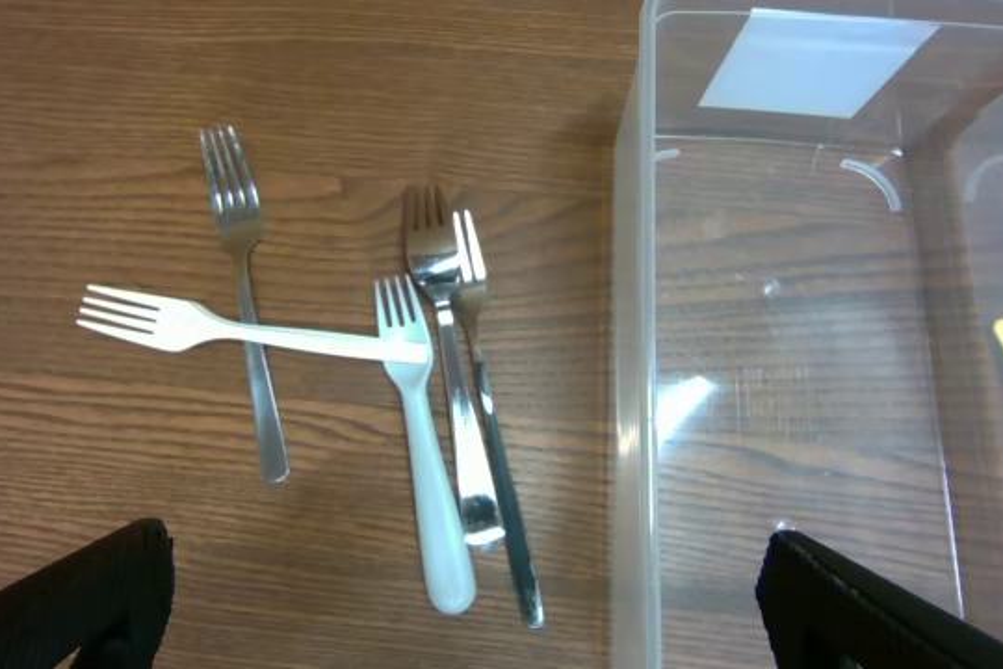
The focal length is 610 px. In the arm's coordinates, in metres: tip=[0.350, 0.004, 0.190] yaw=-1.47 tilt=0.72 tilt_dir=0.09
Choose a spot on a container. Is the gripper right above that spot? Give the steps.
Container: at (836, 158)
Where the gripper would land: (463, 515)
Offset right in the image ≈ 0.204 m
Offset up in the image ≈ 0.191 m
Image right, in the arm's axes = (cos(yaw), sin(yaw)) = (cos(-1.47), sin(-1.47)) = (0.101, -0.995)
Image up, in the arm's axes = (-sin(yaw), cos(yaw)) = (0.995, 0.101)
Move = offset right × image right + offset up × image up = 0.204 × (0.101, -0.995) + 0.191 × (0.995, 0.101) = (0.211, -0.184) m
New position = tip + move = (0.350, 0.004) + (0.211, -0.184) = (0.561, -0.180) m
Length of the move = √(0.211² + (-0.184)²) = 0.280 m
Lined up (within 0.02 m)? 0.280 ≥ 0.02, so no
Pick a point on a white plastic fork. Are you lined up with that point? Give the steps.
White plastic fork: at (168, 324)
Where the gripper would land: (463, 515)
Offset right in the image ≈ -0.152 m
Offset up in the image ≈ 0.092 m
Image right, in the arm's axes = (cos(yaw), sin(yaw)) = (cos(-1.47), sin(-1.47)) = (0.101, -0.995)
Image up, in the arm's axes = (-sin(yaw), cos(yaw)) = (0.995, 0.101)
Move = offset right × image right + offset up × image up = -0.152 × (0.101, -0.995) + 0.092 × (0.995, 0.101) = (0.076, 0.161) m
New position = tip + move = (0.350, 0.004) + (0.076, 0.161) = (0.426, 0.165) m
Length of the move = √(0.076² + 0.161²) = 0.178 m
Lined up (within 0.02 m)? 0.178 ≥ 0.02, so no
